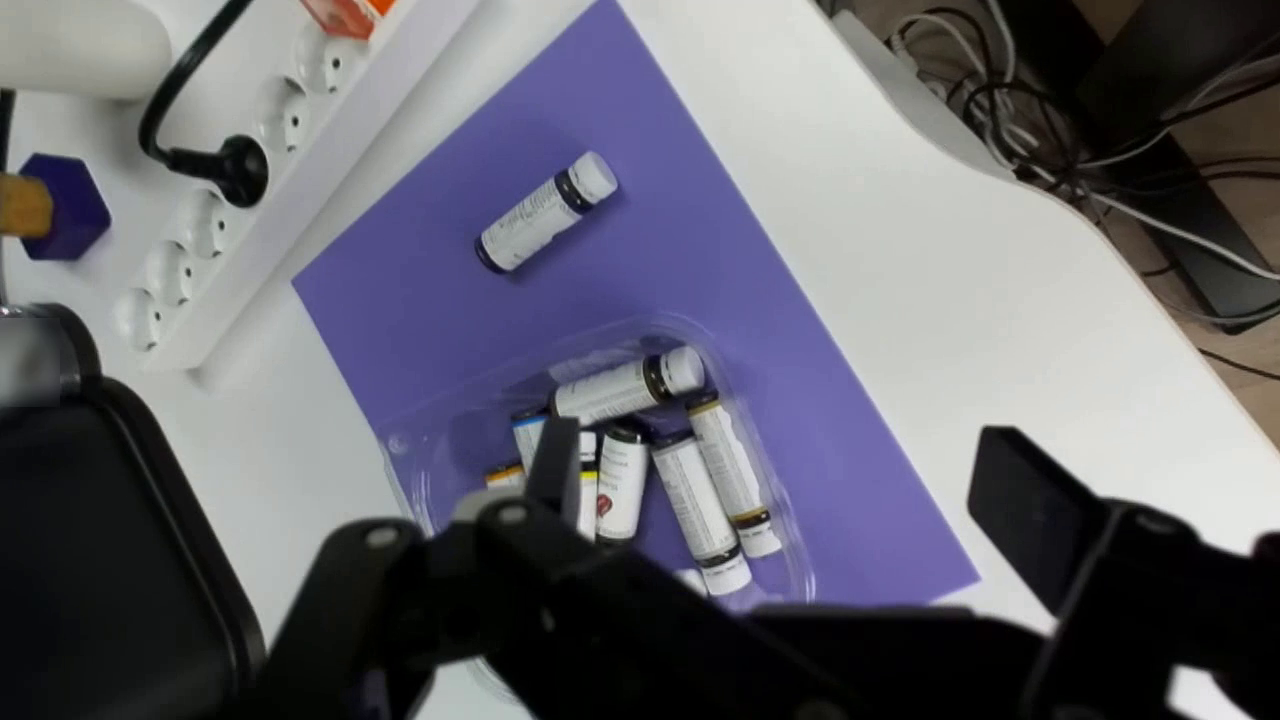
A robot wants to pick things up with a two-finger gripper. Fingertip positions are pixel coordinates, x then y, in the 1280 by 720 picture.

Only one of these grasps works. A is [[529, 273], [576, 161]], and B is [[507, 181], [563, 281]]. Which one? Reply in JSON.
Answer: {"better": "B", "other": "finger_hits_object"}

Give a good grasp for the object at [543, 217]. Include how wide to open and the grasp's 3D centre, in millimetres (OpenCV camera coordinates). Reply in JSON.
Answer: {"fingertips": [[532, 181], [574, 253]], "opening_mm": 44, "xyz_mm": [-46, -75, 376]}

